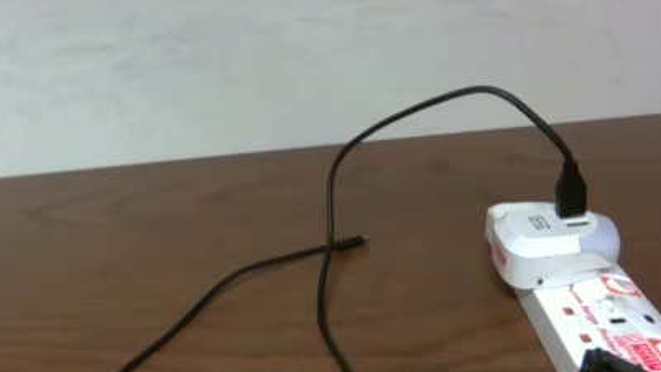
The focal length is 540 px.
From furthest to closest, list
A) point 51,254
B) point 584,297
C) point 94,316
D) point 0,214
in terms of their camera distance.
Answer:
point 0,214 → point 51,254 → point 94,316 → point 584,297

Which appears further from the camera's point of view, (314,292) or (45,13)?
(45,13)

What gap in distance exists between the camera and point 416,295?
37.2cm

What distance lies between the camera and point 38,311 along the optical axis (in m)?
0.387

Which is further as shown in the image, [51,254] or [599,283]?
[51,254]

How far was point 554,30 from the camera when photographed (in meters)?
0.574

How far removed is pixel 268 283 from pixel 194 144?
27.2cm

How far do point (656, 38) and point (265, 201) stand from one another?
1.419 ft

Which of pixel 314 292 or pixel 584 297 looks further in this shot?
pixel 314 292

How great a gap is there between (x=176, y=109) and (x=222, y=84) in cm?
6.1

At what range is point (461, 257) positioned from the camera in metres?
0.407

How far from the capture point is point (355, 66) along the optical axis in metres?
0.582

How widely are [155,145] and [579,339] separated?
48.5 cm

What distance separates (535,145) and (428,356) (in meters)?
0.327

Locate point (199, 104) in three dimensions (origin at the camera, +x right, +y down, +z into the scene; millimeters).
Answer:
(-147, -91, 595)

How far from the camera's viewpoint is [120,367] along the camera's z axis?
32.8cm

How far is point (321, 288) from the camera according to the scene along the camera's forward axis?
384 mm

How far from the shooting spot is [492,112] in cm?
60.9

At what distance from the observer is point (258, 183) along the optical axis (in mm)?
549

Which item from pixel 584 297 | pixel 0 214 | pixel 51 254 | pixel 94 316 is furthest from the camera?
pixel 0 214

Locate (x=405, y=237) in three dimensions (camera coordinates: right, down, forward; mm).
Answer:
(60, 43, 439)

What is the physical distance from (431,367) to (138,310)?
213 mm

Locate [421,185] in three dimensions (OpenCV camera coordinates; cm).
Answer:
(8.5, 0.0, 51.5)
